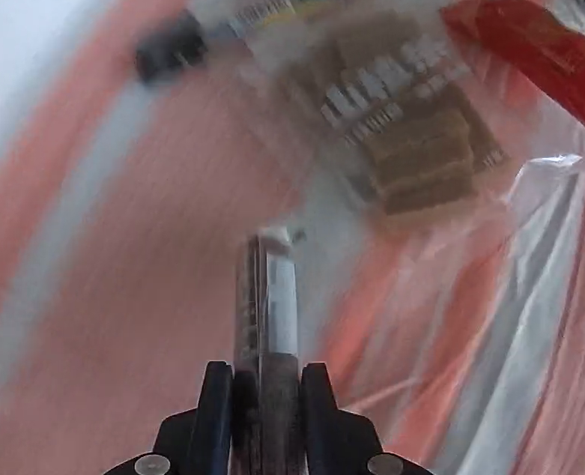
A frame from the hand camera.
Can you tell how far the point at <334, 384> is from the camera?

Somewhere near 14.8 centimetres.

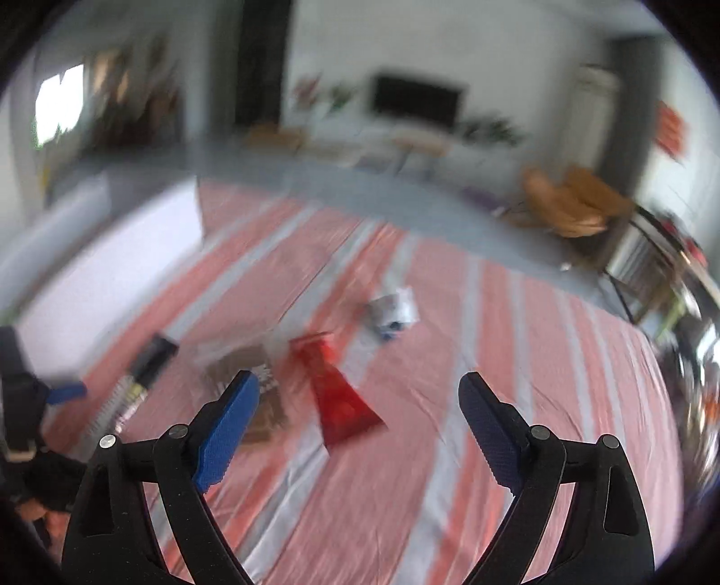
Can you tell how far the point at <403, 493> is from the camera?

Somewhere near 17.8 centimetres.

